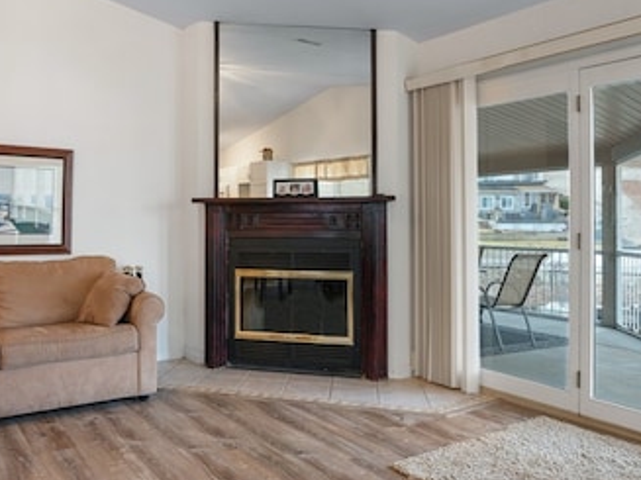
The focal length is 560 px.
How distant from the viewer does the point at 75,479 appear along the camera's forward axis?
2.26m

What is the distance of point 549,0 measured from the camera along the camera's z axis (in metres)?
3.61

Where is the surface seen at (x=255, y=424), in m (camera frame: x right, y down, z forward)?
(-0.37, 1.02, 3.09)

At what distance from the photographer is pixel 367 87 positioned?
4.20m

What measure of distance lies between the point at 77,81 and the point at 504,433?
354 centimetres

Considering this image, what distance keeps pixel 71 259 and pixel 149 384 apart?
3.50 feet

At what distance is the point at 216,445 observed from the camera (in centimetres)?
275

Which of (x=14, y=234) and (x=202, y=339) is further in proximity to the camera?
(x=202, y=339)

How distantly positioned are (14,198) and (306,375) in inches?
95.4

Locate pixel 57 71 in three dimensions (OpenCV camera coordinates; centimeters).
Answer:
(-190, -123, 374)

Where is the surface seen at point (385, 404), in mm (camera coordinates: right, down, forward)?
(360, 1007, 3581)

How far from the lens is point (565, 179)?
362cm

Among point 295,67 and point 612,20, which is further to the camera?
point 295,67

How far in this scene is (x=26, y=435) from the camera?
8.78 feet

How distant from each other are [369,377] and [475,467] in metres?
1.41

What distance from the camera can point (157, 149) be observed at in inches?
167

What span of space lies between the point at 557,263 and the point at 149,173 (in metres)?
2.83

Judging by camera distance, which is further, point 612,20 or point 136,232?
point 136,232

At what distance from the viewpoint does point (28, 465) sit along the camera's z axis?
2.35 metres

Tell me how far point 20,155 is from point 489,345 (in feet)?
11.2

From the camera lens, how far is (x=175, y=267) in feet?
14.1
